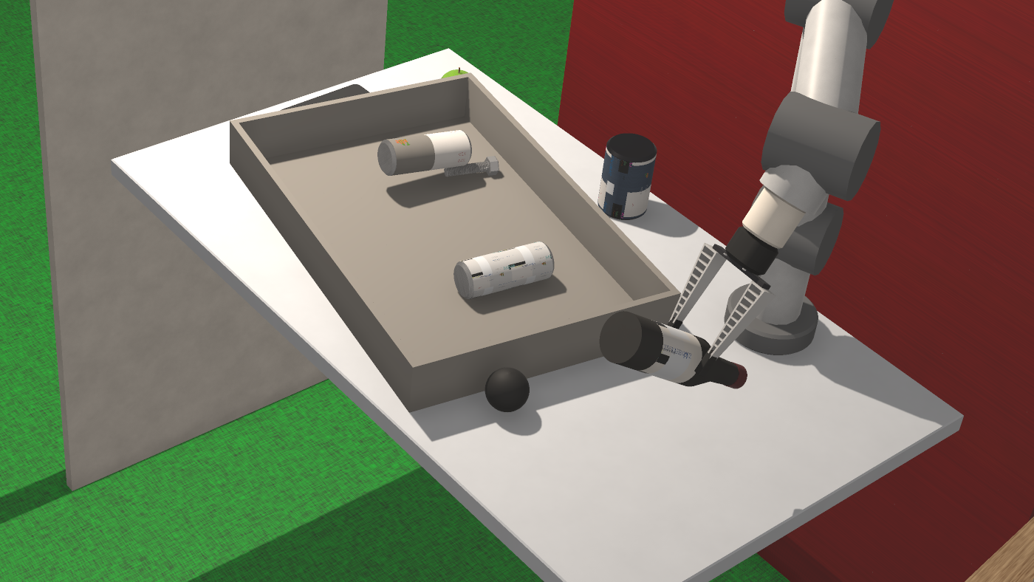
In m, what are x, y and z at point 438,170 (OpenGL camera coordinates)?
(-0.118, 0.182, -2.676)

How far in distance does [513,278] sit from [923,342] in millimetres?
725

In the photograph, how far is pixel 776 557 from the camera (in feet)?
10.589

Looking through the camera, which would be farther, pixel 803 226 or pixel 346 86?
pixel 346 86

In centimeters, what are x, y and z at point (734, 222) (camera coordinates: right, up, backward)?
(36.8, 11.6, -300.9)

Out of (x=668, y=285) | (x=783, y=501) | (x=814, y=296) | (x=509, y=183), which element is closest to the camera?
(x=783, y=501)

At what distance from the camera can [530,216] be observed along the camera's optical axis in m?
2.604

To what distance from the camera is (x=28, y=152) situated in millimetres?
4048

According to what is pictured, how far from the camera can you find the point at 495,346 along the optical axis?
225.1cm

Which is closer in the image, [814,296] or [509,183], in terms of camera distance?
[509,183]

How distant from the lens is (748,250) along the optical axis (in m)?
2.019

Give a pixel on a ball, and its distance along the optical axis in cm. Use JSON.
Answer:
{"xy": [507, 389], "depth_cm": 222.6}

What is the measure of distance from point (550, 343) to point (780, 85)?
74.7cm

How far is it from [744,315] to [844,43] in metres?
0.332

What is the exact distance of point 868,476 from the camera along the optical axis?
88.50 inches

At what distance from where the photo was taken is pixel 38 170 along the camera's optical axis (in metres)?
3.995

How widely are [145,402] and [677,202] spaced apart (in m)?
1.025

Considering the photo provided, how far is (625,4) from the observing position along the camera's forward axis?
119.47 inches
